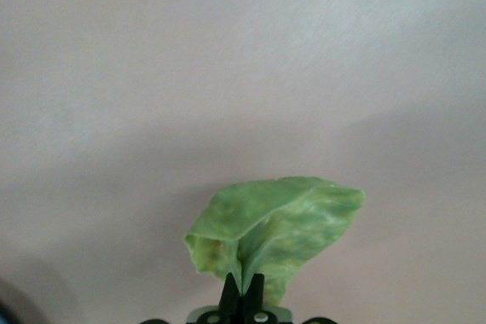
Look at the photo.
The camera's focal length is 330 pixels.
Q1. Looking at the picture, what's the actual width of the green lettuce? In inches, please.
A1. 2.6 inches

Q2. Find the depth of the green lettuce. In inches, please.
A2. 6.0 inches

